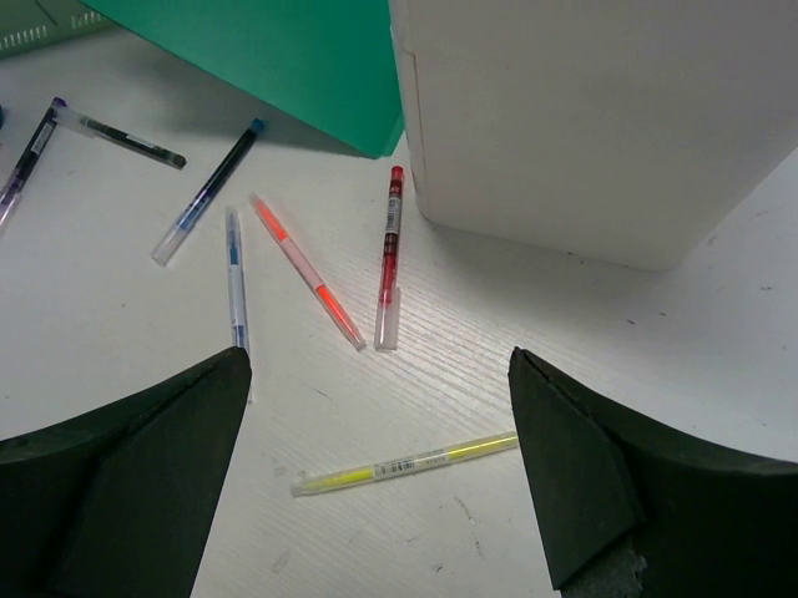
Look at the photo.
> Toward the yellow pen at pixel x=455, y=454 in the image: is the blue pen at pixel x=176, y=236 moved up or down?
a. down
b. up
a.
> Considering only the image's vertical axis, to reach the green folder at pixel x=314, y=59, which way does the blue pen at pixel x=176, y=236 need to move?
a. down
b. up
b.
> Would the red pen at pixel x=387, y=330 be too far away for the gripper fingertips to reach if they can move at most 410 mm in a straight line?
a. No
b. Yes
a.
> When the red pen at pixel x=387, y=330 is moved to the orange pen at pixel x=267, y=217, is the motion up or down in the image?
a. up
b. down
a.
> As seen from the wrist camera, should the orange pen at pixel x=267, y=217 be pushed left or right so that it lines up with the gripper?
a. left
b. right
b.
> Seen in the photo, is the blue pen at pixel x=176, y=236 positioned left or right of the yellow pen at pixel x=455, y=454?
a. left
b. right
a.
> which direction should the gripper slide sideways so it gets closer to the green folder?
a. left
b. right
a.
